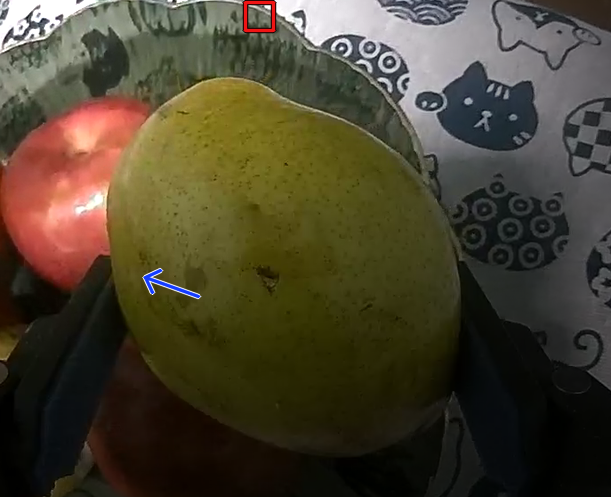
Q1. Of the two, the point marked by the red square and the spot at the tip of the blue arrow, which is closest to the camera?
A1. the spot at the tip of the blue arrow

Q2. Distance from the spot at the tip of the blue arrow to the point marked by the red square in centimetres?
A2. about 16.0 centimeters

